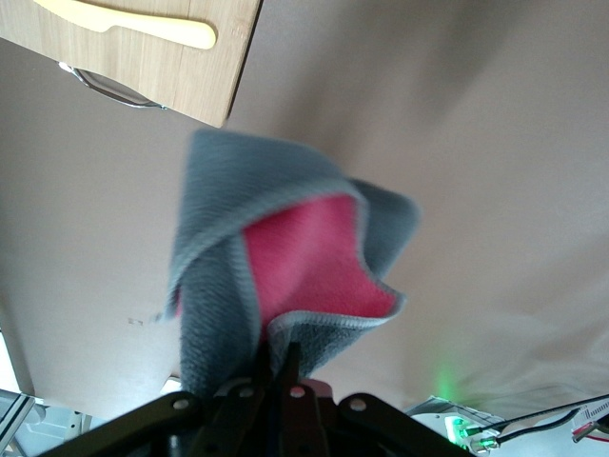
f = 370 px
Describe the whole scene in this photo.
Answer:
A dark gripper holds a folded grey-blue and pinkish-red cloth above a plain greyish-beige surface. A light wooden board with a pale yellow utensil on it is at the upper left. Some electronics with cables and a green light are at the lower right.
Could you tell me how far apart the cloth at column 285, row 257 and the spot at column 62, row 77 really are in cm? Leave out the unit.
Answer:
36.8
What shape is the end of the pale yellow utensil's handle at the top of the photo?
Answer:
Rounded
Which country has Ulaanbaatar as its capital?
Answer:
Ulaanbaatar is the capital of Mongolia.
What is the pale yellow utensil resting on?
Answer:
The pale yellow utensil is resting on a light wooden board.
